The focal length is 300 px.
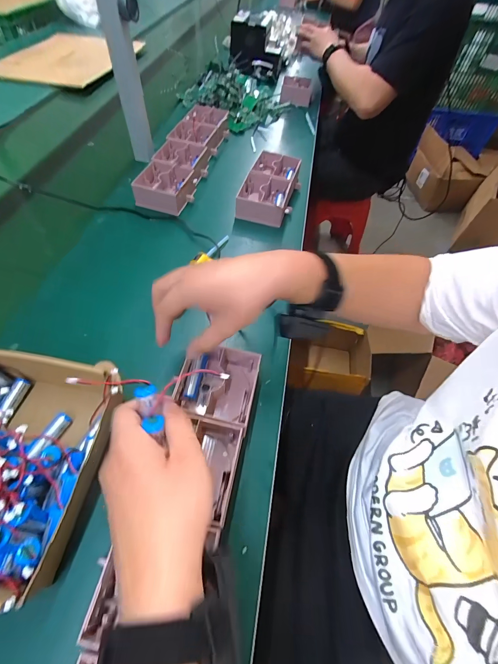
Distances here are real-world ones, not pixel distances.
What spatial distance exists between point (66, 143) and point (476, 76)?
6.569 ft

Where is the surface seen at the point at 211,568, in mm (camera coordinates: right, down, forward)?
(-29, 181, 244)

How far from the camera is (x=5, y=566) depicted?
0.29m

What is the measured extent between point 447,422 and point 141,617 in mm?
350

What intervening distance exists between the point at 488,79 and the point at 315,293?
208.8 cm

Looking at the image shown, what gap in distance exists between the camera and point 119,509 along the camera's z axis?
0.22m

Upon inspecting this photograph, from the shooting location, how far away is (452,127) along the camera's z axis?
1.68m

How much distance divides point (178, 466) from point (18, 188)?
633mm

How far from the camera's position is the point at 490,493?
257mm

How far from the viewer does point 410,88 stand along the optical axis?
808 mm

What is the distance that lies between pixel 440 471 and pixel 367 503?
3.78 inches

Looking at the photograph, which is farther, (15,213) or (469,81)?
(469,81)

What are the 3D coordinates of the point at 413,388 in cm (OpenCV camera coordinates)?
(57.2, 19.4, 108.1)

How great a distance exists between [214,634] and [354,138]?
1349 millimetres

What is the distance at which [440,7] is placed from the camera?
66.5 cm

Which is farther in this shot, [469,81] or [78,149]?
[469,81]

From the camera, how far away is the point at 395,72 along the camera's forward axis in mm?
752

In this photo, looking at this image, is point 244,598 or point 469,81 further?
point 469,81

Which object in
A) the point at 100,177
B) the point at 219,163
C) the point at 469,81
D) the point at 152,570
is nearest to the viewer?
the point at 152,570

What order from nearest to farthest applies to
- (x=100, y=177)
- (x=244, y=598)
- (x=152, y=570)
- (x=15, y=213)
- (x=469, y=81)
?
(x=152, y=570), (x=244, y=598), (x=15, y=213), (x=100, y=177), (x=469, y=81)

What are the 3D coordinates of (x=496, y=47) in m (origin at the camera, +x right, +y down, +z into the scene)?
(1.377, -1.584, 1.620)

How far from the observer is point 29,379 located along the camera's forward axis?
411 millimetres

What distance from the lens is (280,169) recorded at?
0.72 meters
